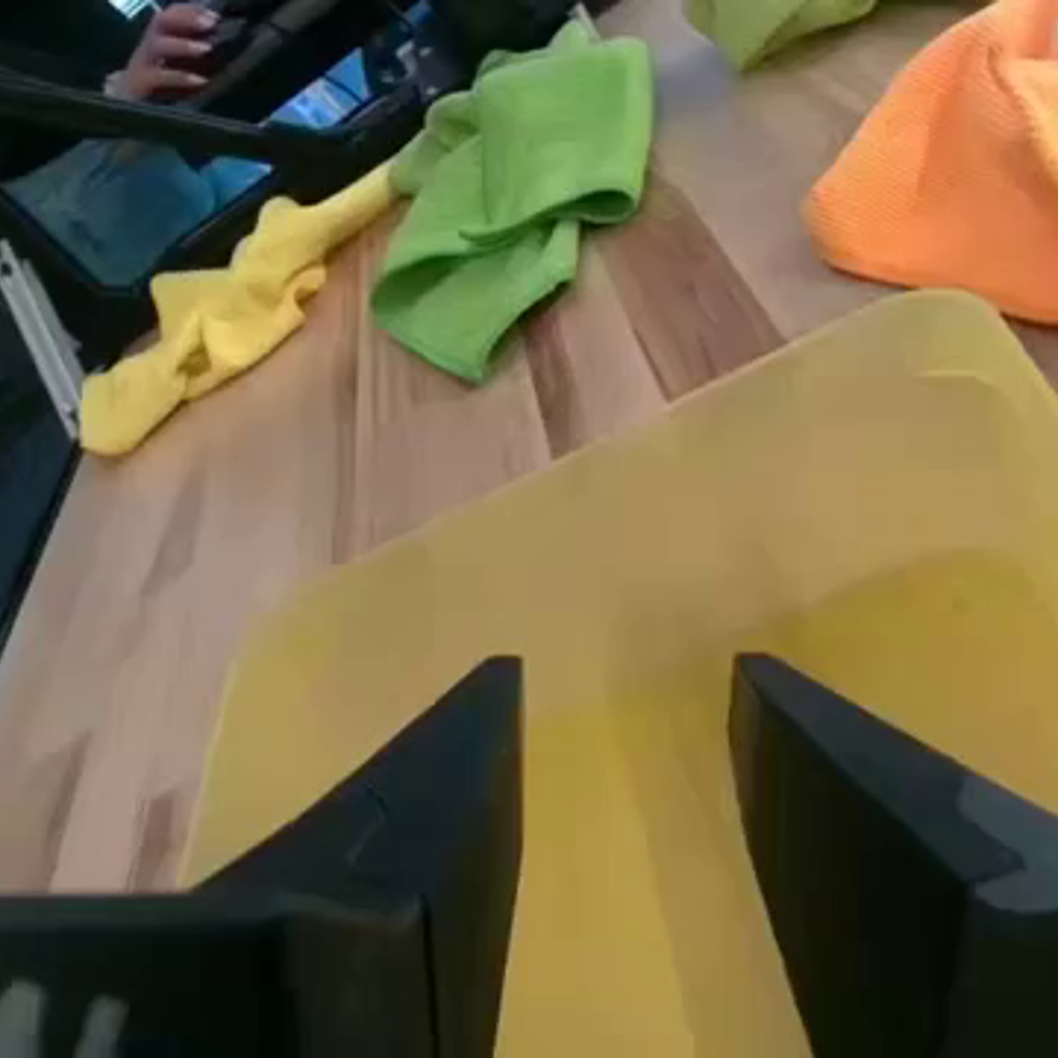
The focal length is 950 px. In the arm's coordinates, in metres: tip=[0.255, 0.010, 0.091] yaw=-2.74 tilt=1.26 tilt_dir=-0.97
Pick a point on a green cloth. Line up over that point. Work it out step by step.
Green cloth: pixel (518, 166)
Going straight down, the gripper lands at: (905, 1009)
Gap right in the image ≈ -0.063 m
Gap up in the image ≈ 0.373 m
Image right, in the arm's axes = (cos(yaw), sin(yaw)) = (cos(-2.74), sin(-2.74)) = (-0.920, -0.391)
Image up, in the arm's axes = (-sin(yaw), cos(yaw)) = (0.391, -0.920)
Move = gap right × image right + gap up × image up = -0.063 × (-0.920, -0.391) + 0.373 × (0.391, -0.920) = (0.204, -0.319) m
Target = tip + move = (0.255, 0.010) + (0.204, -0.319) = (0.459, -0.309) m
Length of the move = √(0.204² + (-0.319)²) = 0.379 m
Lined up to begin with (within 0.02 m)? 0.379 ≥ 0.02, so no
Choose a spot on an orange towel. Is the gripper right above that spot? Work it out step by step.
Orange towel: pixel (1021, 186)
Going straight down, the gripper lands at: (905, 1009)
Gap right in the image ≈ 0.093 m
Gap up in the image ≈ 0.185 m
Image right, in the arm's axes = (cos(yaw), sin(yaw)) = (cos(-2.74), sin(-2.74)) = (-0.920, -0.391)
Image up, in the arm's axes = (-sin(yaw), cos(yaw)) = (0.391, -0.920)
Move = gap right × image right + gap up × image up = 0.093 × (-0.920, -0.391) + 0.185 × (0.391, -0.920) = (-0.013, -0.207) m
Target = tip + move = (0.255, 0.010) + (-0.013, -0.207) = (0.242, -0.197) m
Length of the move = √((-0.013)² + (-0.207)²) = 0.207 m
Lined up (within 0.02 m)? 0.207 ≥ 0.02, so no
